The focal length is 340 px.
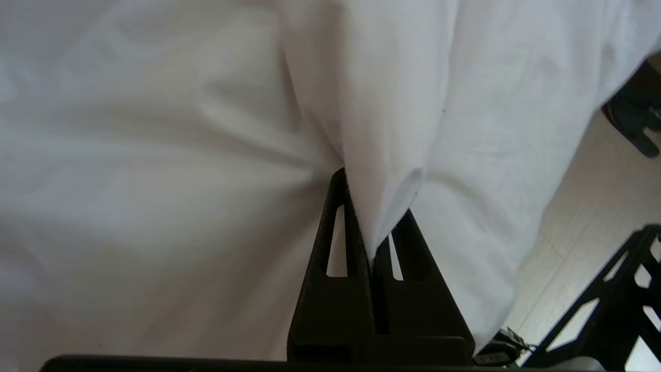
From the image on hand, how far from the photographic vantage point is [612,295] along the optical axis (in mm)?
341

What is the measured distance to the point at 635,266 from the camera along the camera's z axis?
36.5 cm

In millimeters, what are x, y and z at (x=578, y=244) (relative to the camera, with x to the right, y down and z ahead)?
(776, 168, 1049)

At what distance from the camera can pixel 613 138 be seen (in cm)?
125.4

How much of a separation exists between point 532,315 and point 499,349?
677 mm

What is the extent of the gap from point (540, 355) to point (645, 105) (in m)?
1.556

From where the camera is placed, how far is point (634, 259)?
1.211 ft

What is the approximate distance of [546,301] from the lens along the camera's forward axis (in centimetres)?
94.7

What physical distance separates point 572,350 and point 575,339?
0.045 feet

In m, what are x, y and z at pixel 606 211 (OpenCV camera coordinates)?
(0.940, 0.071, 1.139)

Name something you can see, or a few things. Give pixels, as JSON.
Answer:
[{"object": "duvet", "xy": [381, 155]}]

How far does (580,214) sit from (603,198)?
15.4 cm

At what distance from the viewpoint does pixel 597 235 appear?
1093 millimetres

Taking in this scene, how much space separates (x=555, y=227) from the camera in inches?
40.48

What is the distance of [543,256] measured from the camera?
982 mm
